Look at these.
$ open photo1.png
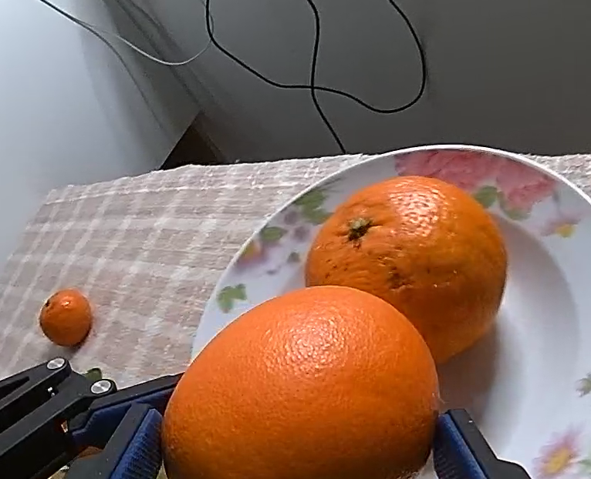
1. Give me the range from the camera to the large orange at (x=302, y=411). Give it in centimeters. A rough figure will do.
9 cm.
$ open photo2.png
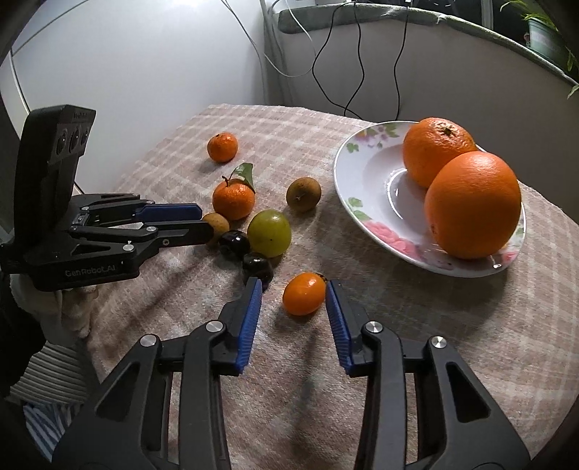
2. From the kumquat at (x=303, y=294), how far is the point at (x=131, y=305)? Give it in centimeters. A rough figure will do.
16 cm.
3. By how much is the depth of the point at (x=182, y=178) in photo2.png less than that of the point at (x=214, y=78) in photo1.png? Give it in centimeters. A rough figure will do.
40 cm.
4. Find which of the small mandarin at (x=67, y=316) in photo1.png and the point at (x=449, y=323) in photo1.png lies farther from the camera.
The small mandarin at (x=67, y=316) in photo1.png.
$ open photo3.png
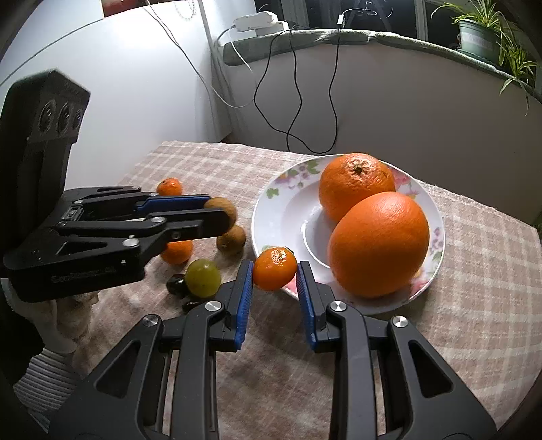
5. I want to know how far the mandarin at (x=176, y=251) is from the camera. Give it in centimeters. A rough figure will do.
19 cm.
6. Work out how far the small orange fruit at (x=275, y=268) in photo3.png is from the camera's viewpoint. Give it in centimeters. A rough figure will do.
11 cm.
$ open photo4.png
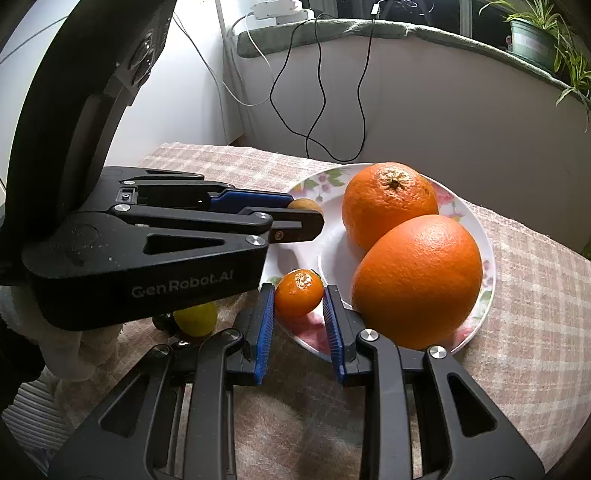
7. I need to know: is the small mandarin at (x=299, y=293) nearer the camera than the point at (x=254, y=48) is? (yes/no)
Yes.
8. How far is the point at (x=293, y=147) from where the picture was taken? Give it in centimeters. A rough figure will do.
61 cm.
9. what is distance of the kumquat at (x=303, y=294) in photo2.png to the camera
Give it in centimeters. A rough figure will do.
13 cm.
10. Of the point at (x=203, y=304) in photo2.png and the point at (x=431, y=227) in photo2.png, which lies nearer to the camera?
The point at (x=431, y=227) in photo2.png.
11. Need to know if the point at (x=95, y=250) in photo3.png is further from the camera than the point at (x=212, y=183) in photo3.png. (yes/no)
No.
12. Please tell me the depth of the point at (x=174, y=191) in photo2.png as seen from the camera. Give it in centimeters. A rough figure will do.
25 cm.
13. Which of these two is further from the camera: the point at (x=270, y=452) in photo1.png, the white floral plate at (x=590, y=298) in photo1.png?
The white floral plate at (x=590, y=298) in photo1.png.
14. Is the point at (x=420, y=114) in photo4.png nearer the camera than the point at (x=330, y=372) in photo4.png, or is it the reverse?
The point at (x=330, y=372) in photo4.png.
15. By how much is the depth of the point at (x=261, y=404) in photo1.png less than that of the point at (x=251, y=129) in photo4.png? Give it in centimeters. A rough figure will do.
55 cm.
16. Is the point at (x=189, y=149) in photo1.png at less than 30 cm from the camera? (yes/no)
No.
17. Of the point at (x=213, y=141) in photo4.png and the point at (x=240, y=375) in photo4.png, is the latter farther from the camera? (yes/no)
No.
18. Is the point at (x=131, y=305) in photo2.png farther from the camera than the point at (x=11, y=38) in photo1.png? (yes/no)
No.
